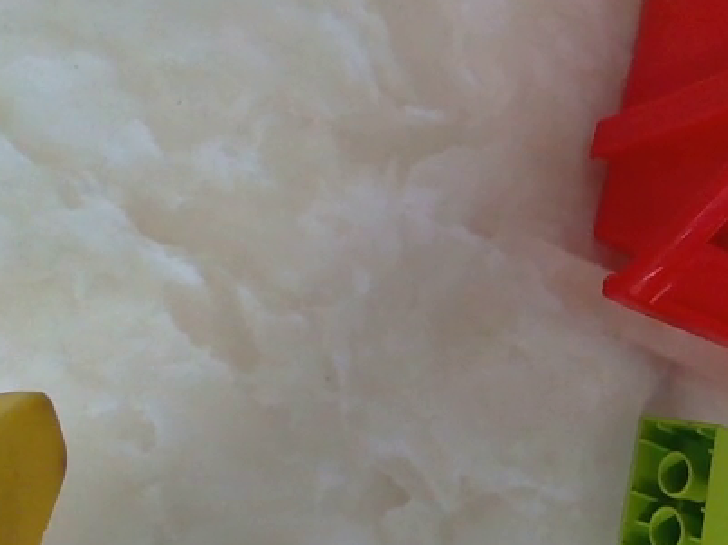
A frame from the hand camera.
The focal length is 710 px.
wrist frame vert delta from the gripper axis to the green brick seen at (680, 511): 11 cm down
remaining stroke from the fingertips to the green brick seen at (680, 511): 7 cm
TCP lateral offset to the green brick seen at (680, 511): 8 cm to the right
